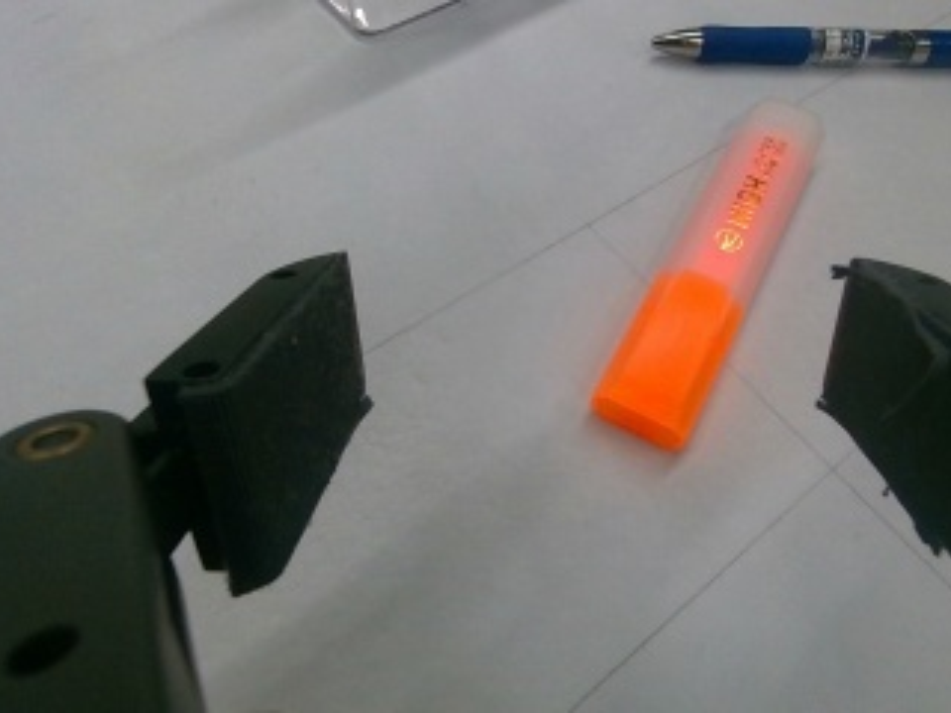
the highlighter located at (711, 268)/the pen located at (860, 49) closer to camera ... the highlighter
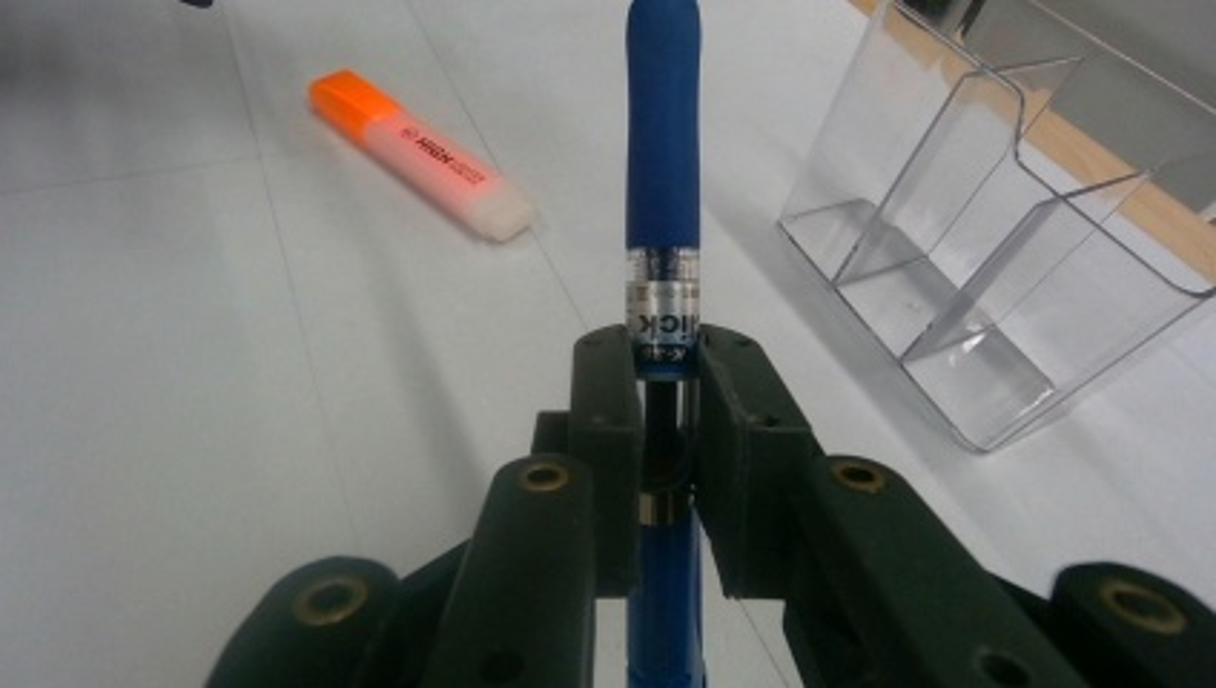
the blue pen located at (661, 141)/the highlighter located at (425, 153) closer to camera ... the blue pen
